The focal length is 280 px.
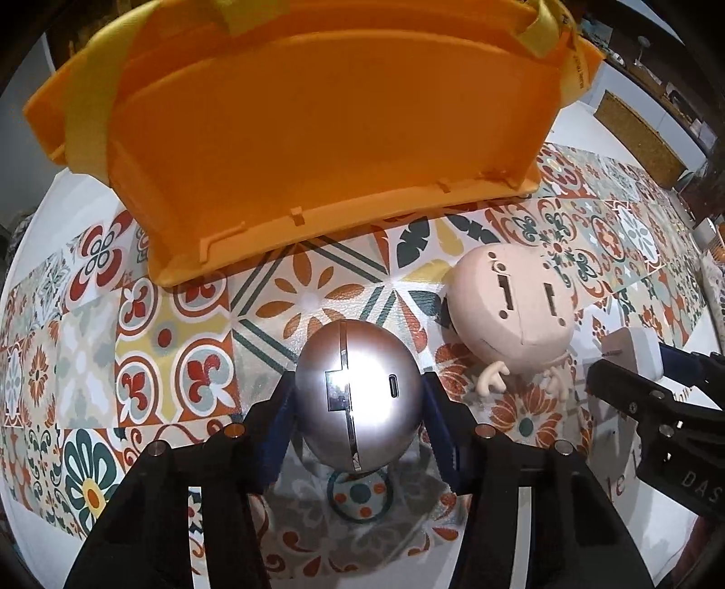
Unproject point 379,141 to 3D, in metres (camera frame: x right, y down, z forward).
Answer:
(0.010, -0.082, 0.120)

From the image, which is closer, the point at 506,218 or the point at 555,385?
the point at 555,385

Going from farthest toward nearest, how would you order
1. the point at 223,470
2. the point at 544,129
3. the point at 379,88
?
the point at 544,129
the point at 379,88
the point at 223,470

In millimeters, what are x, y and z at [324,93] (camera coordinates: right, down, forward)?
(-13, -83, 83)

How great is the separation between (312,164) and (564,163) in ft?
0.988

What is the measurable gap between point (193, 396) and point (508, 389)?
0.166 meters

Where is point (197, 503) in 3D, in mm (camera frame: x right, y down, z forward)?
(-83, 100, 98)

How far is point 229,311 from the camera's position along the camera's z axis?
143 mm

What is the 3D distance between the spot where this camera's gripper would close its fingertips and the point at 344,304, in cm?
4.1

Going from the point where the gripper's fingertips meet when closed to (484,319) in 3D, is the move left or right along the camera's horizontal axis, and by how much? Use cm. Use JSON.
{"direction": "right", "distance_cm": 5.2}

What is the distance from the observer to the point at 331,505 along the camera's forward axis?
10.5cm

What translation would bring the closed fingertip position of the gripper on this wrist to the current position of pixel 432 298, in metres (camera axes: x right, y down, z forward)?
(0.040, -0.040, 0.018)

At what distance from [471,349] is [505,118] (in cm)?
13.2

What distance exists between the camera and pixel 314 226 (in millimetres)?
147

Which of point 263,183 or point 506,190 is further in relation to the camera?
point 506,190

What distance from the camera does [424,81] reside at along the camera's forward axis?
3.42 inches

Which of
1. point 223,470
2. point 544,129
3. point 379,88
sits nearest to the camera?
point 223,470

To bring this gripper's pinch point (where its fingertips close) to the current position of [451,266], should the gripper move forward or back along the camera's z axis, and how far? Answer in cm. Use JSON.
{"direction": "forward", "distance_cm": 2.8}

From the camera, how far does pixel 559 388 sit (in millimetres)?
99

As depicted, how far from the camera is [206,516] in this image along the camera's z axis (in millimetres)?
42

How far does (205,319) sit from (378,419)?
11.0cm

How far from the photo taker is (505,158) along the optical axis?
0.155 m

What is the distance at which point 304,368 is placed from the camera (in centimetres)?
10.4

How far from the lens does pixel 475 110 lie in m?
0.109

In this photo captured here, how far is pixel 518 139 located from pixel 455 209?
0.230 feet

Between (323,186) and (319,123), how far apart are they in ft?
0.141

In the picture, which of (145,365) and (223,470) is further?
(145,365)
